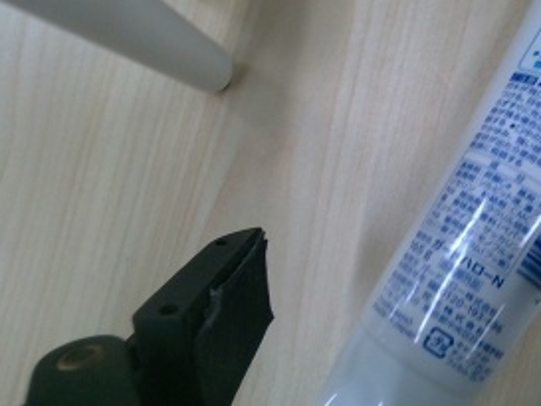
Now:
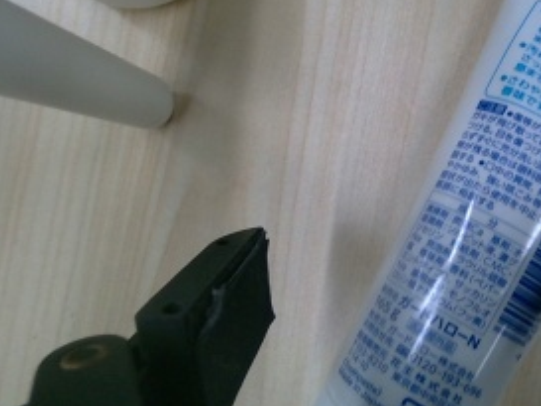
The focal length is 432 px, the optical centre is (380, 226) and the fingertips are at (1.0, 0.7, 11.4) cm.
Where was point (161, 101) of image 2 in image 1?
[220, 67]
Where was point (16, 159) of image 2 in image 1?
[88, 117]
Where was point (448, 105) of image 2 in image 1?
[483, 82]
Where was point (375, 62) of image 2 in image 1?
[417, 41]
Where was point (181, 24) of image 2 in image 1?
[243, 1]
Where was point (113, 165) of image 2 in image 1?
[173, 125]
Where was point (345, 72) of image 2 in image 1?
[390, 49]
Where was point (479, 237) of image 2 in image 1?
[507, 190]
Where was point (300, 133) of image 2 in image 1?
[345, 103]
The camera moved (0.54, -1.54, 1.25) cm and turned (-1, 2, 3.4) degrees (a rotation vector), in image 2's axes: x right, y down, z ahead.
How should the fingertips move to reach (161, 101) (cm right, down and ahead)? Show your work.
In image 1: (220, 67)
Lens distortion: small
With the camera's turn undone = (220, 67) rotated by (1, -2, -3.4) degrees = (192, 67)
Disparity in y = 67 - 101 = -34 px
Pixels from centre = 67 - 226 = -159 px
Depth = (focal length * move down - pixels from centre * move ahead) / disparity = (432 * (-1.54) - (-159) * 1.25) / (-34) = (-665.28 - (-198.75)) / (-34) = -466.53 / (-34) = 13.7 cm
Right of the camera = (x - centre x) * depth / focal length = (161 - 380) * 13.7 / 432 = -6.9 cm
Down from the camera = (y - centre y) * depth / focal length = (101 - 226) * 13.7 / 432 = -4.0 cm
From the fingertips = (right, down, depth) - fingertips = (-6.9, -4.0, 13.7) - (1.0, 0.7, 11.4) = (-7.9, -4.7, 2.3) cm
If I closed now, would that point be between the fingertips? no
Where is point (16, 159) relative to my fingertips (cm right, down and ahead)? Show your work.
In image 1: (88, 117)
Lens distortion: small
With the camera's turn undone = (88, 117) rotated by (1, -2, -3.4) degrees = (58, 125)
Disparity in x = 58 - 16 = 42 px
Pixels from centre = 58 - 380 = -322 px
Depth = (focal length * move right - pixels from centre * move ahead) / disparity = (432 * 0.54 - (-322) * 1.25) / 42 = (233.28 - (-402.5)) / 42 = 635.78 / 42 = 15.1 cm
Right of the camera: about -12.9 cm
Down from the camera: about -2.4 cm
From the fingertips = (right, down, depth) - fingertips = (-12.9, -2.4, 15.1) - (1.0, 0.7, 11.4) = (-13.9, -3.1, 3.7) cm
If I closed now, would that point be between the fingertips? no
